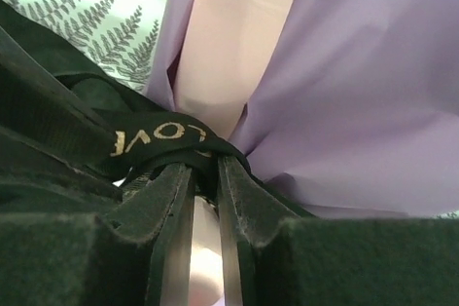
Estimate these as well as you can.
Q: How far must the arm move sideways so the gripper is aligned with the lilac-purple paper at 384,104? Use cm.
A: 6.8 centimeters to the right
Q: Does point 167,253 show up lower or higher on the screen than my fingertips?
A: lower
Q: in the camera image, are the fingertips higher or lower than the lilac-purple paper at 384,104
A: lower
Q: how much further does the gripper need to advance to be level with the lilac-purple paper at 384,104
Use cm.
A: 1.4 centimeters
